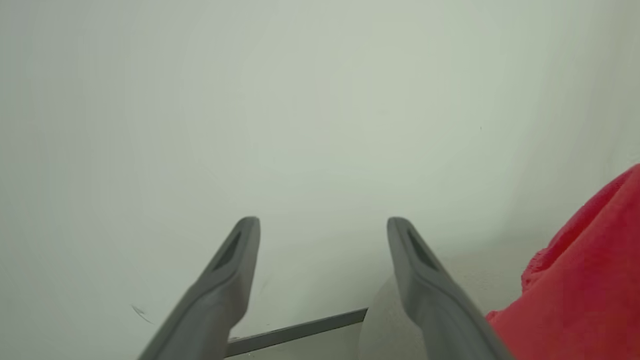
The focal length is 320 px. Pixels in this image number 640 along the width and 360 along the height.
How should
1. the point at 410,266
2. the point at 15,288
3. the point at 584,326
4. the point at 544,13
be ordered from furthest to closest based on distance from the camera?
the point at 544,13
the point at 15,288
the point at 584,326
the point at 410,266

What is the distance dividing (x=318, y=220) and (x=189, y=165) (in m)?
0.32

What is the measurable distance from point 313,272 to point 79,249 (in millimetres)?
505

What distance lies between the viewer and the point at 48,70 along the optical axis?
0.50m

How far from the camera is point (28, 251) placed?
55.2cm

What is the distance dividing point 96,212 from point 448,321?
677mm

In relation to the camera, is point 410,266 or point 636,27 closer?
point 410,266

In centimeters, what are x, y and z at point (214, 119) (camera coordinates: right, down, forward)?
(-19.9, -11.5, 62.5)

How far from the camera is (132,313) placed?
657 millimetres

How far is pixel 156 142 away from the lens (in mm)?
596

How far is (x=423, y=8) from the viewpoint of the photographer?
2.329ft

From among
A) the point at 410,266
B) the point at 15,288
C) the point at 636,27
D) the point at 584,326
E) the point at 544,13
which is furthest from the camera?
the point at 636,27

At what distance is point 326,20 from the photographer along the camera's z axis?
64.2cm

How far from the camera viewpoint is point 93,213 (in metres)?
0.58

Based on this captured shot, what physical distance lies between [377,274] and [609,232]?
2.455 feet

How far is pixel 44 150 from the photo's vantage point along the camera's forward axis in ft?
1.73

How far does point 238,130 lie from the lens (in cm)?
64.9

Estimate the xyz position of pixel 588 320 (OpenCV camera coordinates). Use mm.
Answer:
(198, 103, 216)

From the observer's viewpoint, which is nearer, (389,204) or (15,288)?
(15,288)

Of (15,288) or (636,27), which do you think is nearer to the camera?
(15,288)

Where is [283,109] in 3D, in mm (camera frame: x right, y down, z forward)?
(-74, -144, 671)

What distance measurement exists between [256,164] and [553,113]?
0.96 metres

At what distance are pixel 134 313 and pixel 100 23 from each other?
21.56 inches
